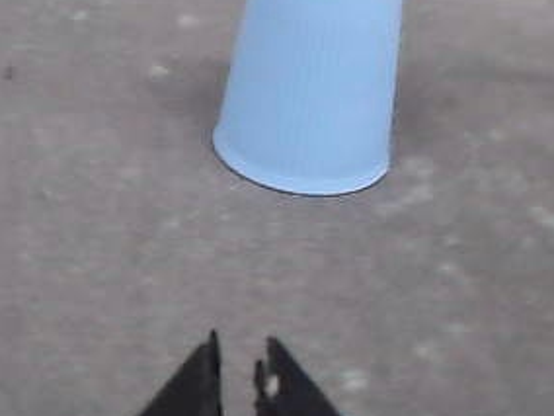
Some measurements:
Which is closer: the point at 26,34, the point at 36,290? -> Should be the point at 36,290.
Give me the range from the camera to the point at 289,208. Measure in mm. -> The depth is 379 mm.
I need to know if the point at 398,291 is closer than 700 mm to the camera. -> yep
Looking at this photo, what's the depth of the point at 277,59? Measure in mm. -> It's about 367 mm away.
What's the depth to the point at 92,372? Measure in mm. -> The depth is 287 mm.
